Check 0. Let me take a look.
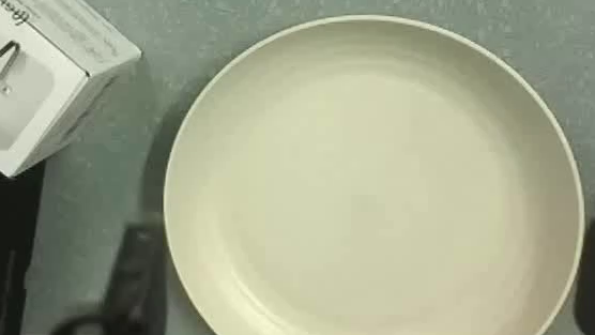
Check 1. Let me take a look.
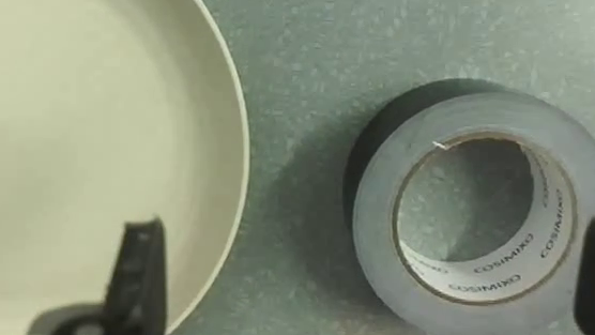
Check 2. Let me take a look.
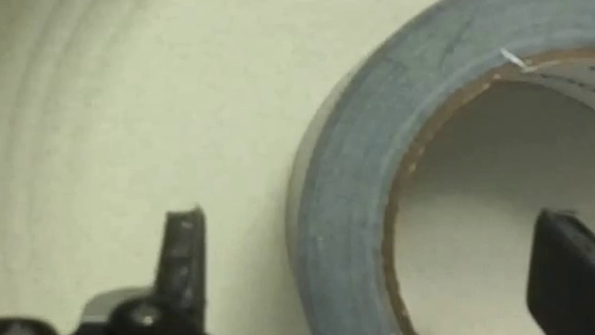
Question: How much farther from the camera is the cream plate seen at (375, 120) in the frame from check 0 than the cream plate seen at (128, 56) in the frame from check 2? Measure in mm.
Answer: 285 mm

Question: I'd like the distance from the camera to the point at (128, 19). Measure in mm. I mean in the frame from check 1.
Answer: 384 mm

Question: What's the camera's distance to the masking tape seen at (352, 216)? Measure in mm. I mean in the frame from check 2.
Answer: 159 mm

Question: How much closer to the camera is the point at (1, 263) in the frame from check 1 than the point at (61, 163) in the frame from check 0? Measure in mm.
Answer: 138 mm

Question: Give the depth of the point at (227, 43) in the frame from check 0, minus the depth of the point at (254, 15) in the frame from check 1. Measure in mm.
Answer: 113 mm

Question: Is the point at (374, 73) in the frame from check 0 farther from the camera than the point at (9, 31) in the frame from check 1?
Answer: yes

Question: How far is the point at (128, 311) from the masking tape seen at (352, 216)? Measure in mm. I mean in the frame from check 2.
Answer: 56 mm

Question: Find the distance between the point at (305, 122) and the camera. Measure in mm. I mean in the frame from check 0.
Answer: 507 mm

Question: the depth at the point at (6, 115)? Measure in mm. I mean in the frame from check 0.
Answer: 444 mm

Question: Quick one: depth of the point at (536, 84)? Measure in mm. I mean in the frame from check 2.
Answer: 221 mm

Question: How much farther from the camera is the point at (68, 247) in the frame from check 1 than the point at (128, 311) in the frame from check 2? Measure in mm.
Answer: 289 mm

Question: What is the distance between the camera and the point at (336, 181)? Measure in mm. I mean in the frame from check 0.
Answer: 515 mm

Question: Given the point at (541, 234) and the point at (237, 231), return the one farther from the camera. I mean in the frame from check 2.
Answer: the point at (237, 231)

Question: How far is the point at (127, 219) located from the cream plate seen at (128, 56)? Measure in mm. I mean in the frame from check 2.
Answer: 46 mm

